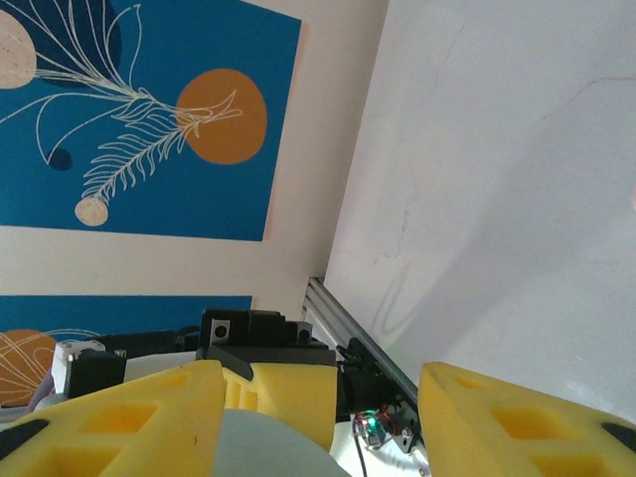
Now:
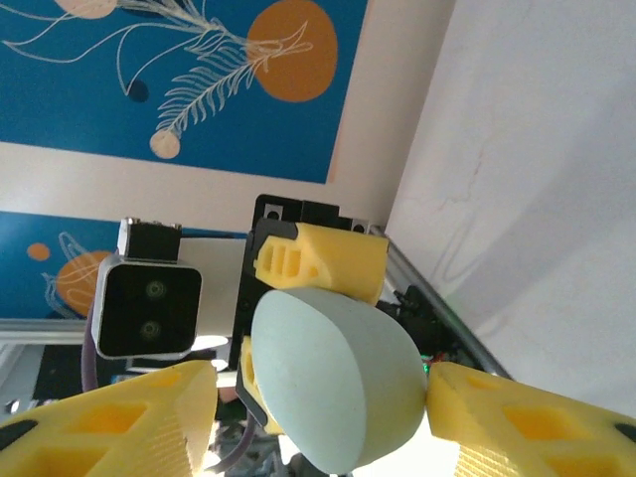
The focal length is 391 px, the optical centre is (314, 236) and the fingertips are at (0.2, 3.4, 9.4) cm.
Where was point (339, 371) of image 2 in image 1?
out of view
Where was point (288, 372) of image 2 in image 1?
out of view
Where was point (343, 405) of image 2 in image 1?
out of view
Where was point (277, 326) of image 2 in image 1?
out of view
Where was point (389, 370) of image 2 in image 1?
out of view
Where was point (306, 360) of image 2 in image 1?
out of view
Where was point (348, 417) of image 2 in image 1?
out of view
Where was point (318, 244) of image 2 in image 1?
[275, 393]
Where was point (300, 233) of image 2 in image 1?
[255, 376]
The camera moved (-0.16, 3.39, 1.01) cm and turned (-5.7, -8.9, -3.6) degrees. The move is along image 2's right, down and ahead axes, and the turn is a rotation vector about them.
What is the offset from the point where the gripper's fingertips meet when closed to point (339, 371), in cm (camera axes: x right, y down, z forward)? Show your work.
Same point in image 1: out of view, so can't triangulate
Depth by eye ≈ 8.6 cm
Right of the camera = (x - centre x) · depth / focal length = (339 - 314) · 8.6 / 391 = 0.5 cm
Down from the camera = (y - centre y) · depth / focal length = (371 - 236) · 8.6 / 391 = 3.0 cm
Offset = (right, down, depth) - fingertips = (0.5, 3.0, 8.6) - (0.2, 3.4, 9.4) = (0.3, -0.4, -0.8) cm
Between the fingers? yes
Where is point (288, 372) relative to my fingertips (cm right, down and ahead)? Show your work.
Same point in image 1: out of view, so can't triangulate
Depth by eye ≈ 10.0 cm
Right of the camera = (x - centre x) · depth / focal length = (288 - 314) · 10.0 / 391 = -0.7 cm
Down from the camera = (y - centre y) · depth / focal length = (372 - 236) · 10.0 / 391 = 3.5 cm
Offset = (right, down, depth) - fingertips = (-0.7, 3.5, 10.0) - (0.2, 3.4, 9.4) = (-0.9, 0.1, 0.6) cm
Between the fingers? maybe
